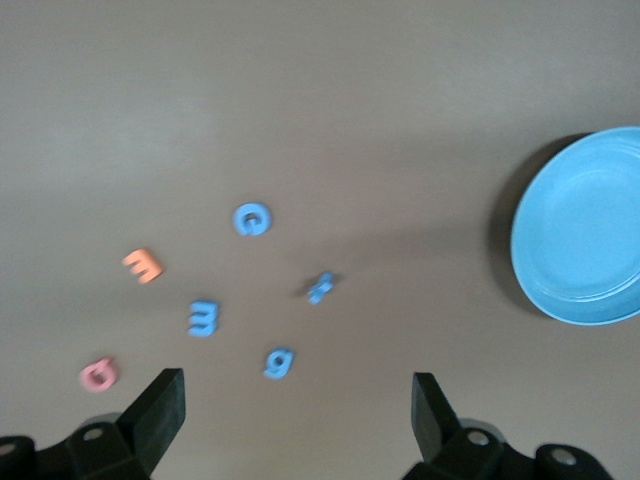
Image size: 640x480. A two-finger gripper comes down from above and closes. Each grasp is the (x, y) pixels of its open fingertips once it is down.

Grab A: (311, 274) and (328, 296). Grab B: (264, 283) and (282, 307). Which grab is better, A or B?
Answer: A

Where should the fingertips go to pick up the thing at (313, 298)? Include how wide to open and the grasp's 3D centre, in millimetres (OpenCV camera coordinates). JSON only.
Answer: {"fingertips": [[311, 273], [329, 296]], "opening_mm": 32, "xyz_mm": [-3, 42, 394]}

